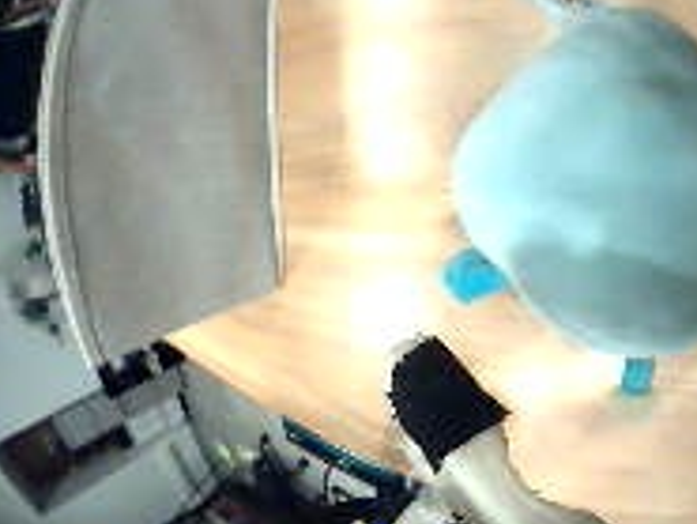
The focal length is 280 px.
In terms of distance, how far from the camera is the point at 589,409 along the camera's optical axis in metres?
0.127

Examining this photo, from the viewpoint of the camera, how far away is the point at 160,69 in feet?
0.414

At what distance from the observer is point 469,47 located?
127 mm

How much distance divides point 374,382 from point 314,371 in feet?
0.213

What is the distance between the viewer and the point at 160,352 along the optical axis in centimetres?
218.7

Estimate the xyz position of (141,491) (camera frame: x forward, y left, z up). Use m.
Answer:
(2.037, 2.318, -2.490)

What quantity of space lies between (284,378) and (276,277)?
4.81 inches

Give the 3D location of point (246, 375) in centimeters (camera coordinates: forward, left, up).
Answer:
(32.6, 12.8, -14.0)

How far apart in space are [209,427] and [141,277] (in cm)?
329.9

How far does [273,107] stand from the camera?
20.4 cm

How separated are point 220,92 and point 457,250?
18.2cm

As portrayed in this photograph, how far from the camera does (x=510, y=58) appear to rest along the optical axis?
117 mm

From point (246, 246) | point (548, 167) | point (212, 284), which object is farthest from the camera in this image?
point (246, 246)

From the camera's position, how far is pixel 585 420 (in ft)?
0.423

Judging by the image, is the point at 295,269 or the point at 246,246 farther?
the point at 295,269

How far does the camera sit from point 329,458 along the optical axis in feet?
1.289

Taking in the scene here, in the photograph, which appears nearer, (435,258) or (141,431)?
(435,258)

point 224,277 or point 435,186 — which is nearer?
point 435,186

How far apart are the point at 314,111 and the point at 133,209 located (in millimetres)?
134

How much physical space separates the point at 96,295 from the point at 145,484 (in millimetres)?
3769

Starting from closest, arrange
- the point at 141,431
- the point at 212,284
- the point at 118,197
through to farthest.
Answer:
the point at 118,197, the point at 212,284, the point at 141,431

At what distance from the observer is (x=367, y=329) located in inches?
8.19

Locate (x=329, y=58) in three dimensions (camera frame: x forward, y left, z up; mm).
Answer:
(173, 13, 141)
